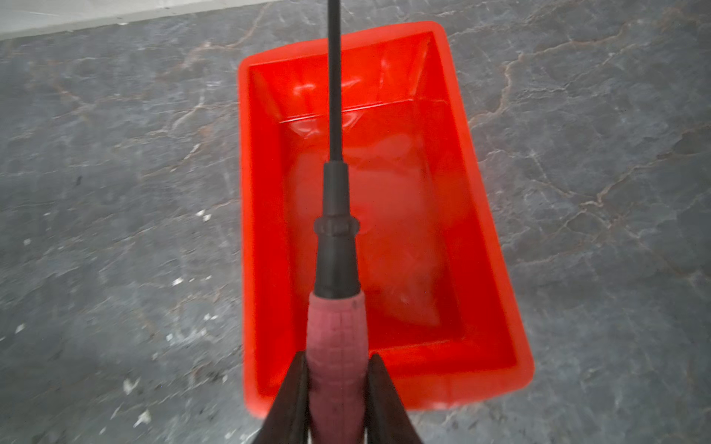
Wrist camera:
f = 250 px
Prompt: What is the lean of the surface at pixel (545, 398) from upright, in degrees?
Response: 90

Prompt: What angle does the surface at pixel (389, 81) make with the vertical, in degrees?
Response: 0

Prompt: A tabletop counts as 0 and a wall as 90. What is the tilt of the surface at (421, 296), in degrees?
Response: 0

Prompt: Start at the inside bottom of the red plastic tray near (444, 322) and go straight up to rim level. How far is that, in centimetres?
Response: 6

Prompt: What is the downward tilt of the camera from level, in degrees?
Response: 76

